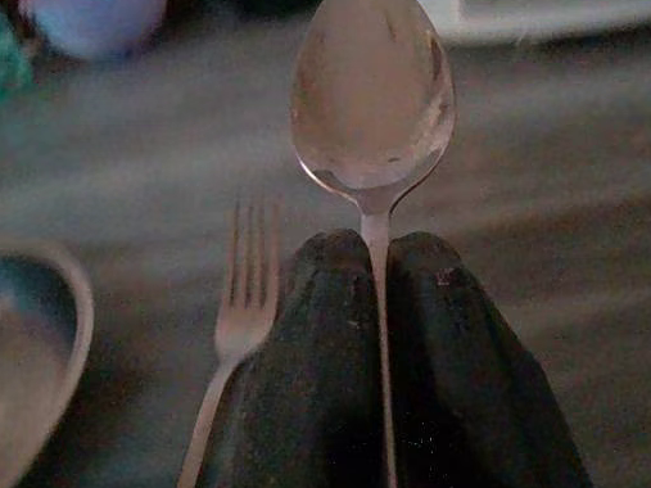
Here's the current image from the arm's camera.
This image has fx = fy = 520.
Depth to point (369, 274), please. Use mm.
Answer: 80 millimetres
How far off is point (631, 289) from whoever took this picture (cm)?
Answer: 17.2 centimetres
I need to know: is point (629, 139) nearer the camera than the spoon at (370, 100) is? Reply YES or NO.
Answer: NO
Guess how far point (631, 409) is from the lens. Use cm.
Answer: 14.1 centimetres
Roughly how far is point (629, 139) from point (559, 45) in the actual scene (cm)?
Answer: 12.4 centimetres
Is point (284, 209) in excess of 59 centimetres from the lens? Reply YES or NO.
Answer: NO
